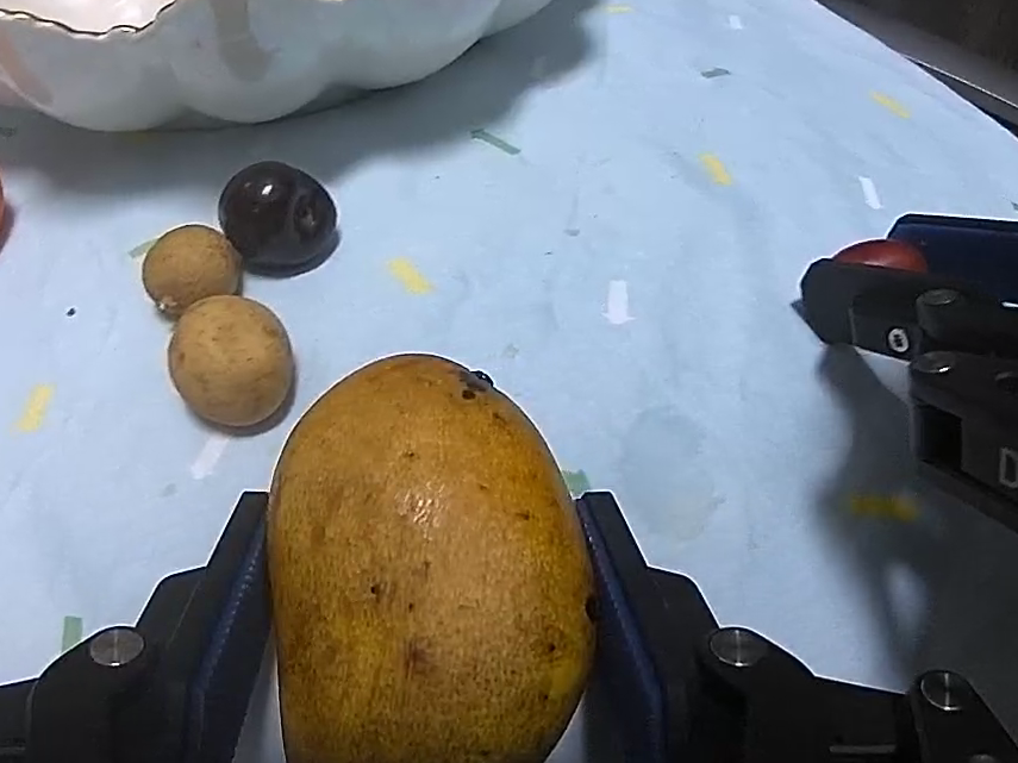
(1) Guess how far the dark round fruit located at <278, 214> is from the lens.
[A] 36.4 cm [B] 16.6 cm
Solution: [B] 16.6 cm
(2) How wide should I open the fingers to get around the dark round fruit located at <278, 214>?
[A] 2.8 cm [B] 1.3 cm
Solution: [A] 2.8 cm
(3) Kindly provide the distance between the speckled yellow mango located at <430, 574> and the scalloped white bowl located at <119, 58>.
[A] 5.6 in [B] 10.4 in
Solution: [A] 5.6 in
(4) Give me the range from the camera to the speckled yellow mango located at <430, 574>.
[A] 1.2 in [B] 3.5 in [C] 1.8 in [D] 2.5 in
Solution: [B] 3.5 in
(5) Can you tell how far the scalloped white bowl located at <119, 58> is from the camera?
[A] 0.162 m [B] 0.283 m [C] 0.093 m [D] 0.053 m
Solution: [A] 0.162 m
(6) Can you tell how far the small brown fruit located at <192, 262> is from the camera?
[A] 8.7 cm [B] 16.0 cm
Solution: [B] 16.0 cm
